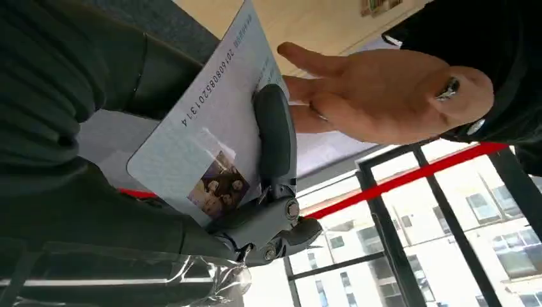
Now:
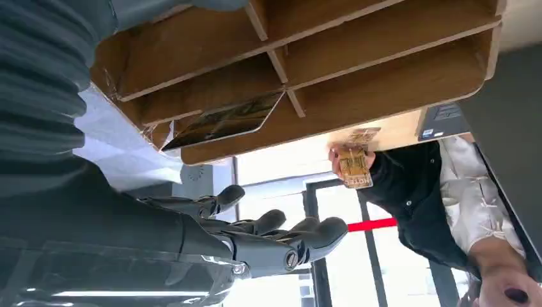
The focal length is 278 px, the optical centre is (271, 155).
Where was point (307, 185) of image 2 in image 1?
[360, 165]
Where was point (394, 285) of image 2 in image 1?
[489, 251]
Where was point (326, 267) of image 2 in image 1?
[401, 246]
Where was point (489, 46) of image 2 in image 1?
out of view
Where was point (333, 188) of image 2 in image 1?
[389, 162]
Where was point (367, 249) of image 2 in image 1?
[445, 218]
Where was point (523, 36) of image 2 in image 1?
out of view
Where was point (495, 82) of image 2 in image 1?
out of view
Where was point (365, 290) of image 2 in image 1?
[454, 263]
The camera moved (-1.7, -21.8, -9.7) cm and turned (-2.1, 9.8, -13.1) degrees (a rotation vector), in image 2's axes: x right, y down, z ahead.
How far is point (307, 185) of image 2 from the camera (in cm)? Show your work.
In image 1: (360, 165)
Lens distortion: small
With the camera's turn undone = (360, 165) rotated by (2.1, -9.8, 13.1) degrees = (307, 169)
Parallax in y = 169 − 185 = -16 px
Pixels from centre = 169 − 155 = 14 px
Depth = (focal length × move down − pixels from centre × move ahead) / parallax = (278 × (-21.8) − 14 × (-9.7)) / (-16) = (-6060.4 − (-135.8)) / (-16) = -5924.6 / (-16) = 370.3 cm
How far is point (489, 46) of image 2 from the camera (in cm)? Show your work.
In image 1: out of view, so can't triangulate
Depth ≈ 12.7 cm
